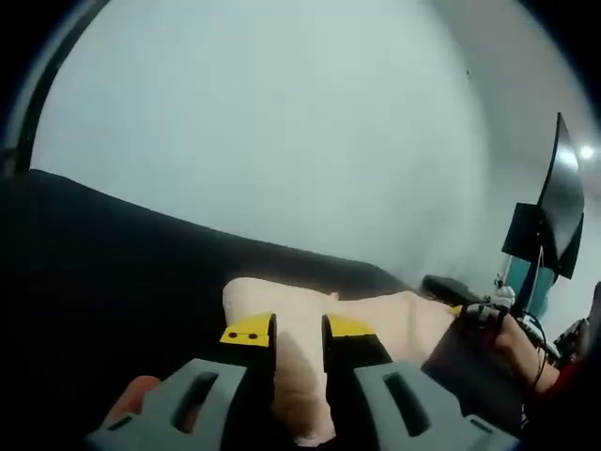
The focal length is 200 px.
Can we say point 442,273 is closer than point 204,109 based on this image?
No

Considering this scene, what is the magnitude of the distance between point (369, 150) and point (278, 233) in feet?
1.171

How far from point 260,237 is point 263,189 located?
117 millimetres

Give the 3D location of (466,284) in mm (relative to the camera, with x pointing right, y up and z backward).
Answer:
(1791, -638, -1597)

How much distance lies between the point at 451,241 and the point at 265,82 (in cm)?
141.3

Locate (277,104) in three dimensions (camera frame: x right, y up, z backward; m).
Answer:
(-0.061, 0.270, -0.378)

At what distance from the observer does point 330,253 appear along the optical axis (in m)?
0.602

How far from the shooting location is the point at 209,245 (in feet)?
1.052

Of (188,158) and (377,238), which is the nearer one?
(188,158)

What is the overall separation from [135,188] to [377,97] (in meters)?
0.680

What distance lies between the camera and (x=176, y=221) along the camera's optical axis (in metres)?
0.344

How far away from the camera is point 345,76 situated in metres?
0.419

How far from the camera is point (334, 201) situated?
0.544m

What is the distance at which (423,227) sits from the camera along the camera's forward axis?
844 mm

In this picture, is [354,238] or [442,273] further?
[442,273]

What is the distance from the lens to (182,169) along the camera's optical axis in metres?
0.335

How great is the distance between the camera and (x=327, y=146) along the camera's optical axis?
0.472m
